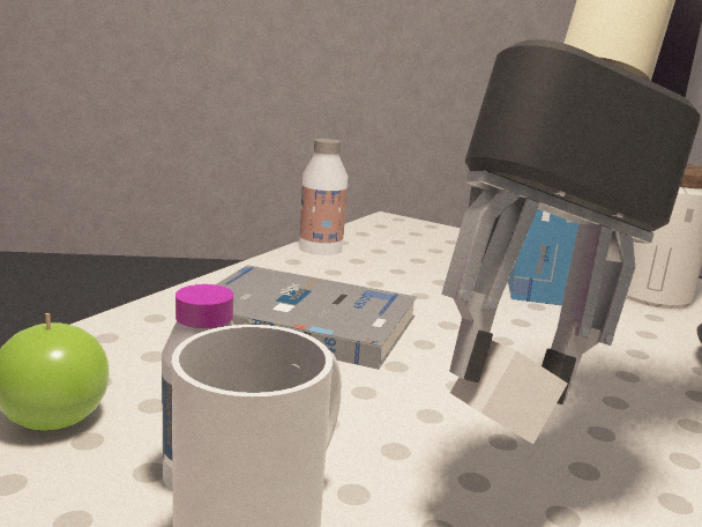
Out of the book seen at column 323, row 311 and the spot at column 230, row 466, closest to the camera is the spot at column 230, row 466.
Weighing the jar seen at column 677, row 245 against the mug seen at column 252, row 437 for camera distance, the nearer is the mug.
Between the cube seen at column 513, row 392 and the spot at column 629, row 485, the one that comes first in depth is the cube seen at column 513, row 392.
